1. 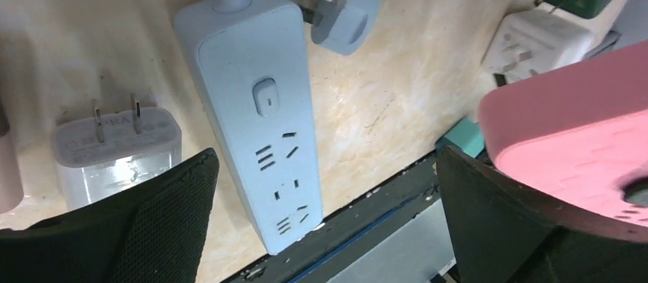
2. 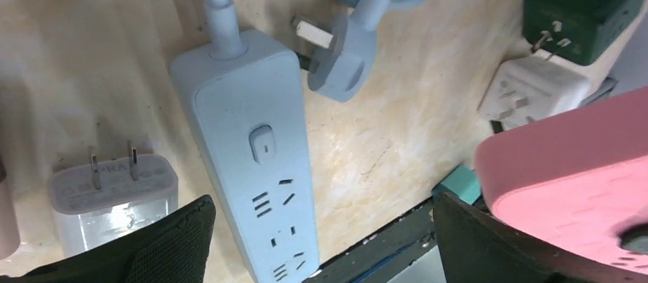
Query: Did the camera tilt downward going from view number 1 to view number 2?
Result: No.
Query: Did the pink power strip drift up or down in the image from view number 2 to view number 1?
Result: Up.
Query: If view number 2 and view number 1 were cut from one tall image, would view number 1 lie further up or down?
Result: Down.
